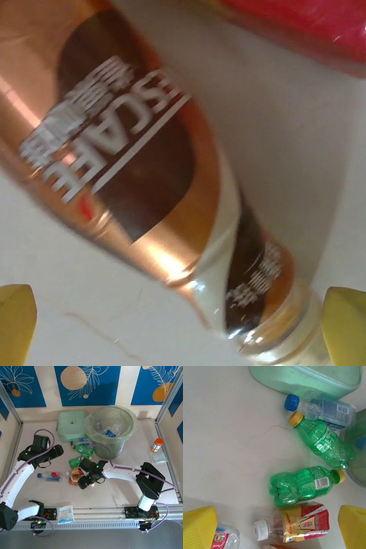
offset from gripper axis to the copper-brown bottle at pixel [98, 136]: 2 centimeters left, 5 centimeters up
